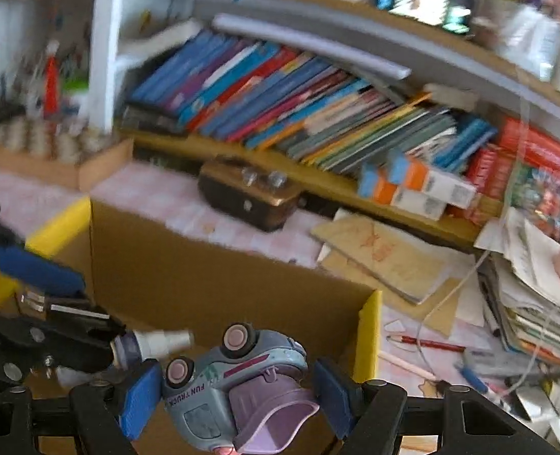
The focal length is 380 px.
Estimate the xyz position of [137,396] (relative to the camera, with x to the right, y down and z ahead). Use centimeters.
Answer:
(-4.1, 4.9, 9.7)

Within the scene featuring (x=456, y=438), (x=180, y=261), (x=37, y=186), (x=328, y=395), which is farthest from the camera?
(x=37, y=186)

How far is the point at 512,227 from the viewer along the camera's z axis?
529mm

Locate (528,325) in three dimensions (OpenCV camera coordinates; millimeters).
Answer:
(322, 112, 400)

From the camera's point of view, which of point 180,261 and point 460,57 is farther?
point 460,57

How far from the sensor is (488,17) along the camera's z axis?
413 mm

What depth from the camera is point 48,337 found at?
12.4cm

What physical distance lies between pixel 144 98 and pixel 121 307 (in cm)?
46.3

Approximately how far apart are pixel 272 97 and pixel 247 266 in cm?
42.1

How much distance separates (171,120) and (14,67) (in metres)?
0.528

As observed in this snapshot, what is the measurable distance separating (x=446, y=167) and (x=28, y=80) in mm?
912

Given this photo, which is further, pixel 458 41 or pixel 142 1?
pixel 142 1

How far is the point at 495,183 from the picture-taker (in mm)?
592

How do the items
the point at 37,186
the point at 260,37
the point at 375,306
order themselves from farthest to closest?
the point at 260,37 > the point at 37,186 > the point at 375,306

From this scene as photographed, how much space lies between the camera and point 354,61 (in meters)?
0.547

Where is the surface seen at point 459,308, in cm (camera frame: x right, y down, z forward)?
(24.3, 10.1, 46.3)

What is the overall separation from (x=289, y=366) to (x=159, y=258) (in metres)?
0.192

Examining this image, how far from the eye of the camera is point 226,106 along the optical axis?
630 mm

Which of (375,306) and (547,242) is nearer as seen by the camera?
(375,306)

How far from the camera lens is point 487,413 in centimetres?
7.0

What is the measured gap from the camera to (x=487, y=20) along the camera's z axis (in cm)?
41.3

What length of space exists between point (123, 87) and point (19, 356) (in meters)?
0.622

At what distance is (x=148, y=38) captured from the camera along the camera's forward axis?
1.841 ft
